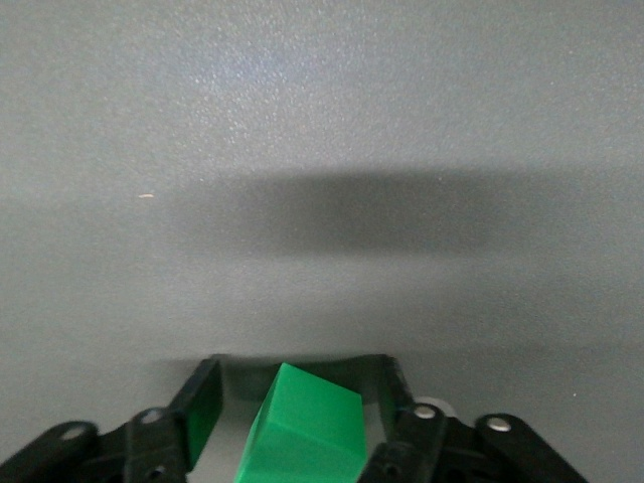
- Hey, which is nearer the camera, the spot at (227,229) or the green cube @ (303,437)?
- The green cube @ (303,437), it seems.
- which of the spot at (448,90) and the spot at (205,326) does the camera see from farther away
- It's the spot at (205,326).
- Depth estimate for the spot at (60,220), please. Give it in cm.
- The camera is 14.4 cm from the spot at (60,220).
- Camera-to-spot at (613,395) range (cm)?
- 15.2 cm from the camera.
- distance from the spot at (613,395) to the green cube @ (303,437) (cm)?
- Roughly 12.3 cm in a straight line.
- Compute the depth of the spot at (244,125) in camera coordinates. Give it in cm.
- The spot at (244,125) sits about 13.4 cm away.
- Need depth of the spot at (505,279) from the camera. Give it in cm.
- 14.3 cm.
